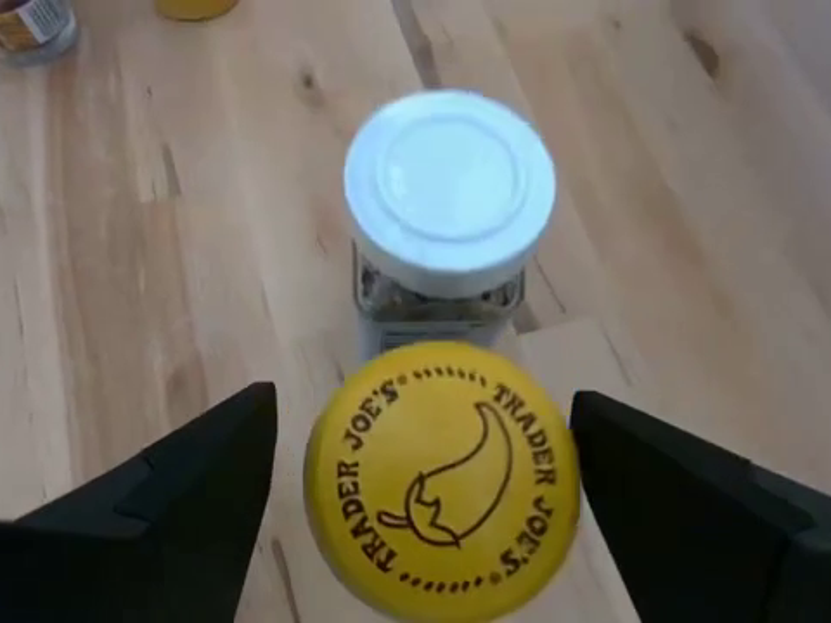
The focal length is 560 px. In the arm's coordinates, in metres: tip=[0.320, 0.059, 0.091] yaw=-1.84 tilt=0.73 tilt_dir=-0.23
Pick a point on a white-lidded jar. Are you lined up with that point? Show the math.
White-lidded jar: at (449, 187)
Spot straight below the gripper: (429, 411)
Error right in the image ~ 0.005 m
Error up in the image ~ 0.045 m
Image right, in the arm's axes = (cos(yaw), sin(yaw)) = (cos(-1.84), sin(-1.84)) = (-0.266, -0.964)
Image up, in the arm's axes = (-sin(yaw), cos(yaw)) = (0.964, -0.266)
Move = error right * image right + error up * image up = 0.005 * (-0.266, -0.964) + 0.045 * (0.964, -0.266) = (0.042, -0.017) m
New position = tip + move = (0.320, 0.059) + (0.042, -0.017) = (0.362, 0.042) m
Length of the move = sqrt(0.042**2 + (-0.017)**2) = 0.045 m
Lined up (within 0.02 m)? 0.045 >= 0.02, so no
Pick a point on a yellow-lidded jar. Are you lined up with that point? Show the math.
Yellow-lidded jar: at (444, 476)
Spot straight below the gripper: (429, 411)
Error right in the image ~ 0.002 m
Error up in the image ~ -0.013 m
Image right, in the arm's axes = (cos(yaw), sin(yaw)) = (cos(-1.84), sin(-1.84)) = (-0.266, -0.964)
Image up, in the arm's axes = (-sin(yaw), cos(yaw)) = (0.964, -0.266)
Move = error right * image right + error up * image up = 0.002 * (-0.266, -0.964) + (-0.013) * (0.964, -0.266) = (-0.013, 0.002) m
New position = tip + move = (0.320, 0.059) + (-0.013, 0.002) = (0.307, 0.061) m
Length of the move = sqrt((-0.013)**2 + 0.002**2) = 0.013 m
Lined up (within 0.02 m)? 0.013 < 0.02, so yes
